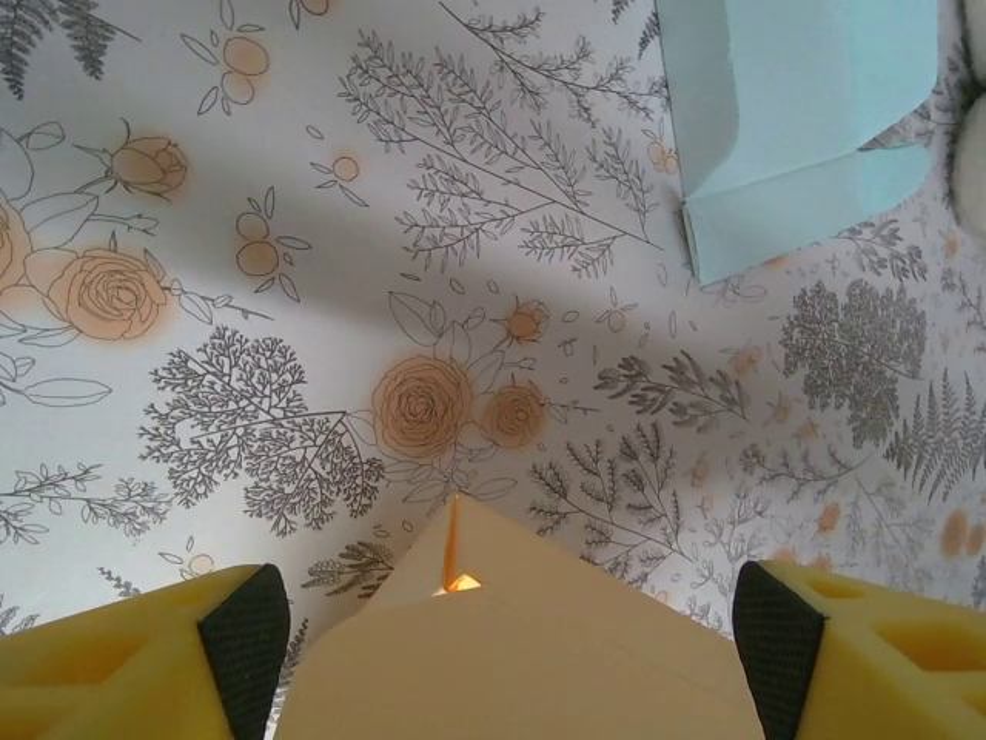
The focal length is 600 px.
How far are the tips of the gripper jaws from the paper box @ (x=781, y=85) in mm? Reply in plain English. Right now, the paper box @ (x=781, y=85) is 310 millimeters from the gripper tips.
